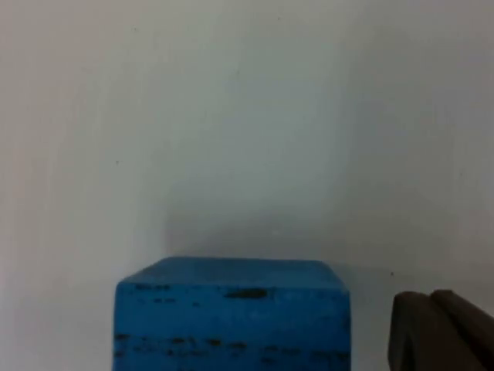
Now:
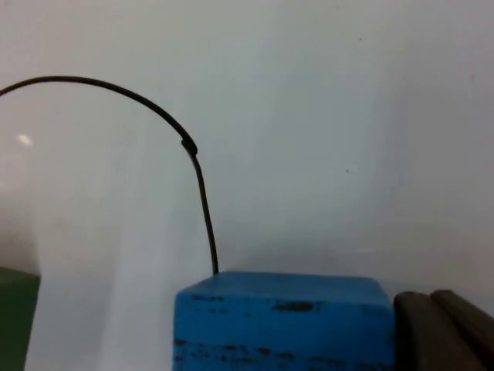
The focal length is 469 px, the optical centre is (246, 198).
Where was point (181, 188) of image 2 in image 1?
out of view
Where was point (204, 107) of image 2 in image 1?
out of view
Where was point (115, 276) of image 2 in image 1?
out of view
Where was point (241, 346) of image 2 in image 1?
moved
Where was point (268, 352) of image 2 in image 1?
moved
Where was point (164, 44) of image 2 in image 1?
out of view
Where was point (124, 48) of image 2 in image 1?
out of view
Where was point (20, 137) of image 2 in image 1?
out of view
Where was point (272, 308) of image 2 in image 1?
moved
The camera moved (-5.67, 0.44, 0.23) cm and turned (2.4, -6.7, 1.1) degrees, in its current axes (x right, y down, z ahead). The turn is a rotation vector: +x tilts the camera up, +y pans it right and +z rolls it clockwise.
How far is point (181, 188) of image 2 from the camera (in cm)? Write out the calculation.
Match in image 1: out of view, so can't triangulate
Depth by eye ≈ 17.9 cm
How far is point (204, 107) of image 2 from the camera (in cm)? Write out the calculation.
Match in image 1: out of view, so can't triangulate
Depth by eye ≈ 18.0 cm
